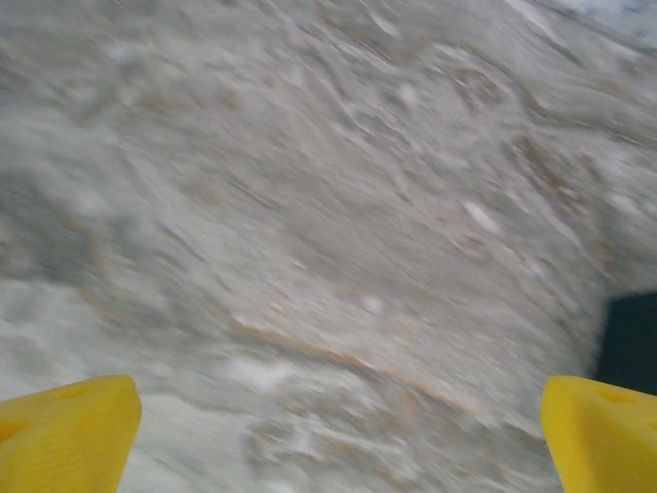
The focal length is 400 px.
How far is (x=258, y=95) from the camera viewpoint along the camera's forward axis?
27.9 centimetres

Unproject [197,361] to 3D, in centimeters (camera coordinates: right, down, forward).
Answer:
(-7.1, 6.3, 22.1)

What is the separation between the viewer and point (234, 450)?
0.701ft

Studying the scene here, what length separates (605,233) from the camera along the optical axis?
0.336 m

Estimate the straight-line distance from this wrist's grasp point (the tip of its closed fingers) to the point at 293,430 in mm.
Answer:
150

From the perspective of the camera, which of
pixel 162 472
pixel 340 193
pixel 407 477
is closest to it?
pixel 162 472

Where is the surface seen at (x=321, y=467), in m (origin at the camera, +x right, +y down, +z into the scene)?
(-0.002, 0.123, 0.224)

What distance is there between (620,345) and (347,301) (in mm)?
202

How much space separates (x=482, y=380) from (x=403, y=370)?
0.190ft

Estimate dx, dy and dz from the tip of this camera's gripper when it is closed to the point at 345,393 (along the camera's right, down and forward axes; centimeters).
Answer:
(0.9, 5.3, 14.5)

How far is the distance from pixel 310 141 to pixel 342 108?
0.130ft

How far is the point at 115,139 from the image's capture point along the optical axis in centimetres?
24.3

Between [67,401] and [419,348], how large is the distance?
21.6cm

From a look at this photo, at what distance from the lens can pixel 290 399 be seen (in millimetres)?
229

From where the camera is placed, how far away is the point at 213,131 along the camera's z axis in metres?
0.262

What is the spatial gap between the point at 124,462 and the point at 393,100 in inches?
11.49

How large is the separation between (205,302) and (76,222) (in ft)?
0.277

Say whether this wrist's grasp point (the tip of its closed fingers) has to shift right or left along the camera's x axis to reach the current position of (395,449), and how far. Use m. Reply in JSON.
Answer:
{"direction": "right", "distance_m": 0.039}

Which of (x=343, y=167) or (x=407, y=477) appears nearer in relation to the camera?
(x=407, y=477)

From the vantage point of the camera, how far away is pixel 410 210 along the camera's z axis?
11.33 inches

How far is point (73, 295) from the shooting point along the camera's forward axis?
21.3 cm

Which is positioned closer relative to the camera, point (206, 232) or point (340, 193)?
point (206, 232)

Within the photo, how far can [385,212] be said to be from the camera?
0.923 ft

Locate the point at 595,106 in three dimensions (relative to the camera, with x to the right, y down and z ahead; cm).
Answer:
(25.6, -13.3, 37.9)

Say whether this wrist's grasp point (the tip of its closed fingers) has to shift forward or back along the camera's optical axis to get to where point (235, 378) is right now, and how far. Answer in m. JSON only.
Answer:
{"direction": "forward", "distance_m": 0.131}

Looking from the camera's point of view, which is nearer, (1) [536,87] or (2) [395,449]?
(2) [395,449]

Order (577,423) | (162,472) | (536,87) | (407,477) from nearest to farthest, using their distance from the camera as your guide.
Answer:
(577,423) → (162,472) → (407,477) → (536,87)
